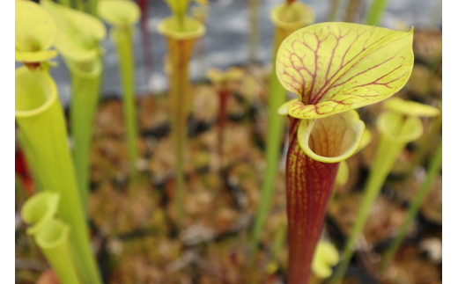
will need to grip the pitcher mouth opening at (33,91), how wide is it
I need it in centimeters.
~4.1 cm
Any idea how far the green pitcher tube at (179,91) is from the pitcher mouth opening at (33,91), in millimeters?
~218 mm
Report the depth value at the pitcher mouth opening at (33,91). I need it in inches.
~20.0 in
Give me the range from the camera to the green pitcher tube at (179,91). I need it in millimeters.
~693 mm
